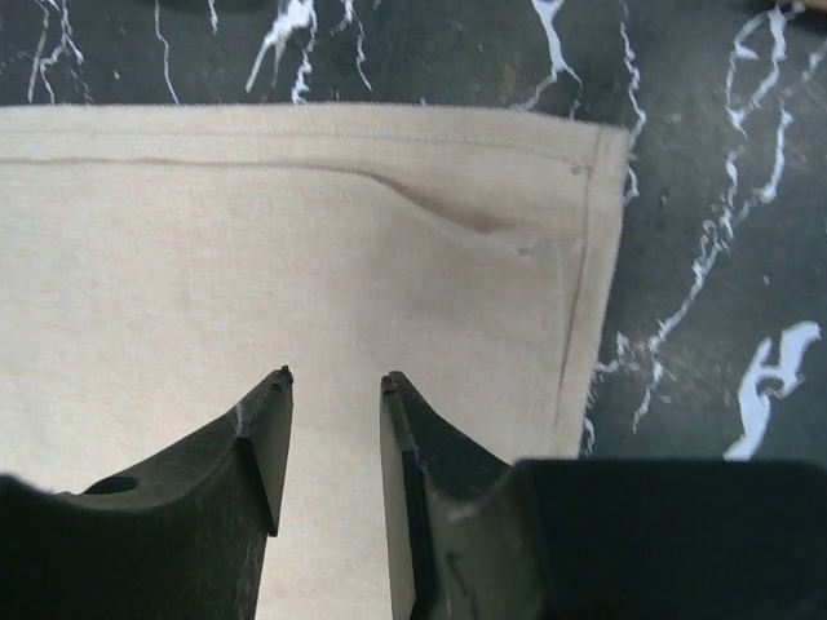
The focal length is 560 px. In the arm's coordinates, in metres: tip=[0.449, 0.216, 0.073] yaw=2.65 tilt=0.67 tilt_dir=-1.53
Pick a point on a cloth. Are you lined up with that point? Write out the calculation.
Cloth: at (84, 261)
Spot straight below the gripper: (396, 320)
Offset right in the picture ≈ -0.140 m
Offset up in the picture ≈ 0.011 m
Picture right, in the arm's axes = (cos(yaw), sin(yaw)) = (cos(2.65), sin(2.65)) = (-0.882, 0.472)
Picture up, in the arm's axes = (-sin(yaw), cos(yaw)) = (-0.472, -0.882)
Move = offset right × picture right + offset up × picture up = -0.140 × (-0.882, 0.472) + 0.011 × (-0.472, -0.882) = (0.118, -0.076) m
New position = tip + move = (0.449, 0.216) + (0.118, -0.076) = (0.567, 0.140) m
Length of the move = √(0.118² + (-0.076)²) = 0.140 m
Lined up (within 0.02 m)? 0.140 ≥ 0.02, so no
